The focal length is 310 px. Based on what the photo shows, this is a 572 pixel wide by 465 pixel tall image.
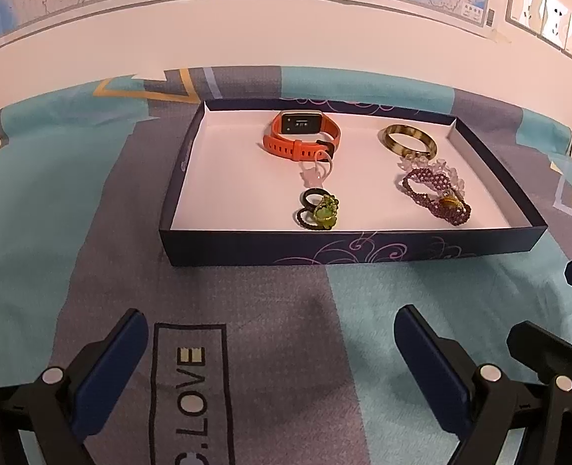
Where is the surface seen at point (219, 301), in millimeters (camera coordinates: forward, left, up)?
(169, 38, -40)

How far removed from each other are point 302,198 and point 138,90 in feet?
0.861

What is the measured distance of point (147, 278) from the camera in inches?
6.83

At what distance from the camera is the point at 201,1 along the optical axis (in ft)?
0.892

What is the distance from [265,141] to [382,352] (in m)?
0.197

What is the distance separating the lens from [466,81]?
14.42 inches

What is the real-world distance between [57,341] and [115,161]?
0.595 ft

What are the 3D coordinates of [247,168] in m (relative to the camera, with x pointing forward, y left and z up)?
(0.252, 0.032, 0.054)

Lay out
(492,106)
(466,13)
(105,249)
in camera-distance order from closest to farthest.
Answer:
(105,249) → (466,13) → (492,106)

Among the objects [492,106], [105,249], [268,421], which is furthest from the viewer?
[492,106]

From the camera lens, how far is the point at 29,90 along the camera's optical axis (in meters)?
0.292

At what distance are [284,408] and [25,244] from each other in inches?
8.76

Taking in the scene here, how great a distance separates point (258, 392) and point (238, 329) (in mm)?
37

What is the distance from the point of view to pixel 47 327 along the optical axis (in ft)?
0.454

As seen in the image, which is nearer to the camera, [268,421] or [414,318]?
[414,318]

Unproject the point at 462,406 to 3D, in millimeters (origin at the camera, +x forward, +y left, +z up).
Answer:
(61, -47, -46)

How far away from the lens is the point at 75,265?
0.172 metres

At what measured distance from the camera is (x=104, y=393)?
6.8 cm

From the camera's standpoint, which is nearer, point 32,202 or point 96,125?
point 32,202

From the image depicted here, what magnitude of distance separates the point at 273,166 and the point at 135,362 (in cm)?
19.9

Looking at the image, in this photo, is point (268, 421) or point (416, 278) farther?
point (416, 278)

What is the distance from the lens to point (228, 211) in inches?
8.51

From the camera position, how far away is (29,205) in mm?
206
